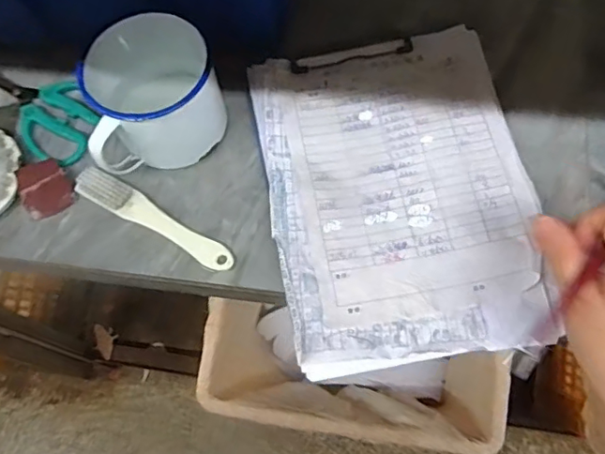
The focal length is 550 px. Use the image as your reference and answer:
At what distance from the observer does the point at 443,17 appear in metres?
0.56

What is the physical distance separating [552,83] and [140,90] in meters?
0.39

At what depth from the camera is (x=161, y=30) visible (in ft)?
1.57

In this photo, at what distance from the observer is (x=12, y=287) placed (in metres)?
1.15

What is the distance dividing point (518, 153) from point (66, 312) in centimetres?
114.4

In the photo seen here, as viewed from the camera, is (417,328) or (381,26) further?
(381,26)

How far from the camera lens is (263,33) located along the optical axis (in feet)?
1.71

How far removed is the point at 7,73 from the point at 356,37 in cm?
36.1

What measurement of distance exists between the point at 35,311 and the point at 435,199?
1.09 meters

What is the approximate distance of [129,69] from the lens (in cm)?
49.3

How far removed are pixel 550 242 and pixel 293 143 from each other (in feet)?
0.79

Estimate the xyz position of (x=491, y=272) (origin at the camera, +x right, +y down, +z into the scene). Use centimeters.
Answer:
(14.9, 3.6, 44.0)

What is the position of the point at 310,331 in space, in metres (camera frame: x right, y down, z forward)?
(0.006, 0.080, 0.425)

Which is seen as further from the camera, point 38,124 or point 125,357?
point 125,357

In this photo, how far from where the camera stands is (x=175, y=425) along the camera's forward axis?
4.459 feet

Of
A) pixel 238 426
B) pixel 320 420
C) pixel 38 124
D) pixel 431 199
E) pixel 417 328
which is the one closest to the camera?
pixel 417 328

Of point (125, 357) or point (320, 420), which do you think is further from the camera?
point (125, 357)

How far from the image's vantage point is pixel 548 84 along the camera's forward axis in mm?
525

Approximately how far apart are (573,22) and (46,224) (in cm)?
53.9

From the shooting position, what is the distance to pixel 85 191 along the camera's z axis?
49.8 centimetres

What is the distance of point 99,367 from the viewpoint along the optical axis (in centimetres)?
143.1

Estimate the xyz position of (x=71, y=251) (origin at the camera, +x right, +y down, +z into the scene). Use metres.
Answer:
(-0.203, 0.022, 0.488)

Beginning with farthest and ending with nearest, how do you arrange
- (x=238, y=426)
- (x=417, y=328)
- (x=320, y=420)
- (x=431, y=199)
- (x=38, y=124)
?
1. (x=238, y=426)
2. (x=320, y=420)
3. (x=38, y=124)
4. (x=431, y=199)
5. (x=417, y=328)
